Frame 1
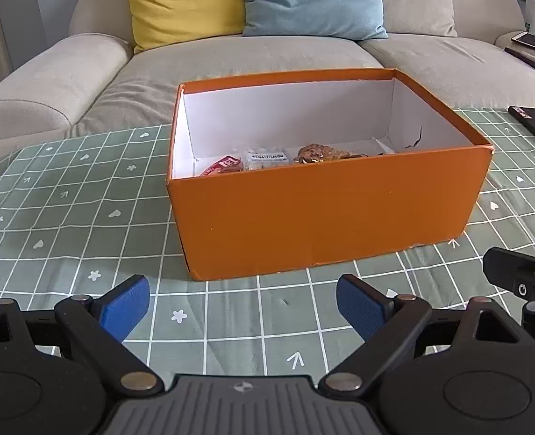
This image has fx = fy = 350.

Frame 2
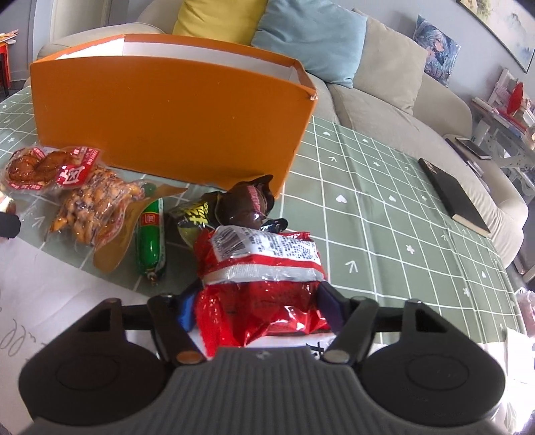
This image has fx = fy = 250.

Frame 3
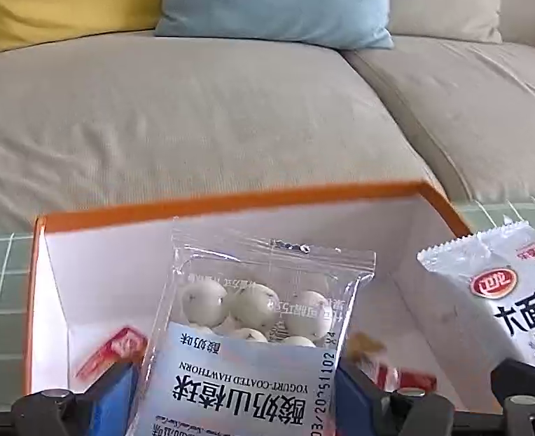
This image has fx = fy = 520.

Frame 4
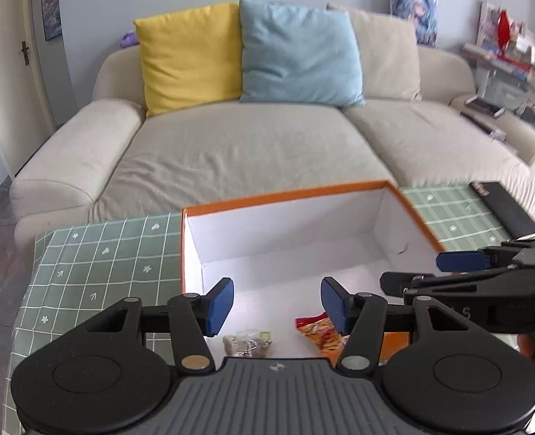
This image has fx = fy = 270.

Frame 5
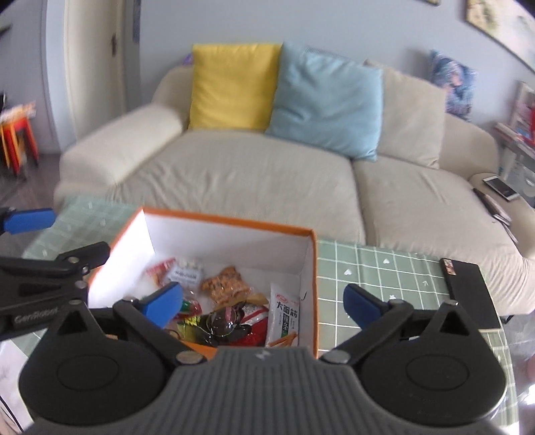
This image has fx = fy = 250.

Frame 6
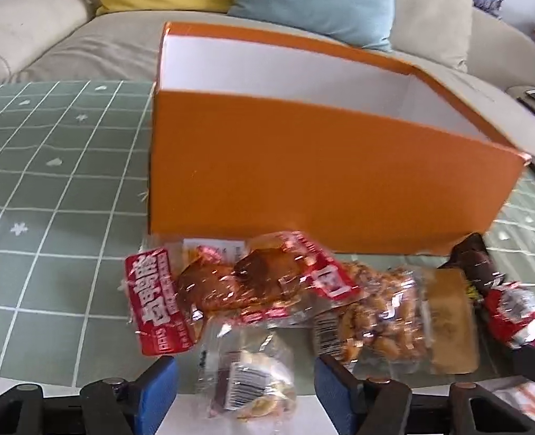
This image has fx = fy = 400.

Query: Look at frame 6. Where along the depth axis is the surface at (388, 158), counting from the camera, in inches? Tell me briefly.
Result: Roughly 9.9 inches from the viewpoint.
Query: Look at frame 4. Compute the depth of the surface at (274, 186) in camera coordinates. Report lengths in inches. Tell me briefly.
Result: About 22.1 inches.
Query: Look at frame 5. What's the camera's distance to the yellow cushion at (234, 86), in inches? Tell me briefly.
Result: Close to 36.2 inches.
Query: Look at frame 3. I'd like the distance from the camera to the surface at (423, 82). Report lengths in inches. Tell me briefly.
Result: It's 33.0 inches away.
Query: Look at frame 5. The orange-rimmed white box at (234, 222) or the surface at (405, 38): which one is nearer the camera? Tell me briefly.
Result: the orange-rimmed white box at (234, 222)
